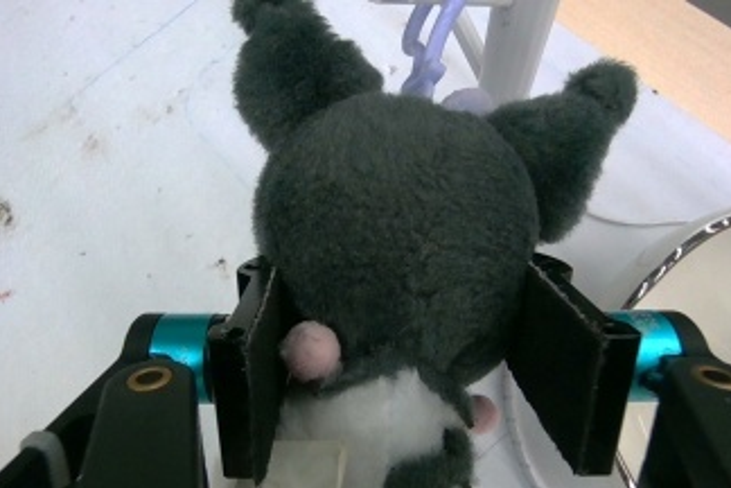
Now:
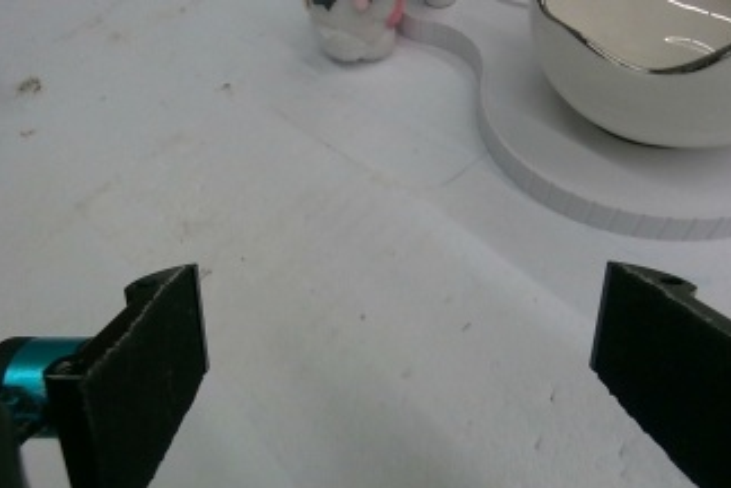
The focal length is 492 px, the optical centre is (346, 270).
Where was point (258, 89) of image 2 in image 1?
hidden
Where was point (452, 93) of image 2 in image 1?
hidden
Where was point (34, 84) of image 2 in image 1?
[5, 213]
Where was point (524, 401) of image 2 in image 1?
out of view
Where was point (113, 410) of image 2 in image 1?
on the gripper
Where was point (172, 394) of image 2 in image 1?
on the gripper
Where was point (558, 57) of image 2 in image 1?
hidden
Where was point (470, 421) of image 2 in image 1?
out of view
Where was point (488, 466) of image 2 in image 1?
out of view
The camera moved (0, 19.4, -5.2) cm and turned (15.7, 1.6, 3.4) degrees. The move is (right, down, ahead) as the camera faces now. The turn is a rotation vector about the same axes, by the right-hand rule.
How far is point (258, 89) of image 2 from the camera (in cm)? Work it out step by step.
Same point in image 1: hidden, so can't triangulate
Estimated depth ≈ 30.9 cm
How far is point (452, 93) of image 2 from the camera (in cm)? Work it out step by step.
Same point in image 1: hidden, so can't triangulate
Estimated depth ≈ 28.4 cm
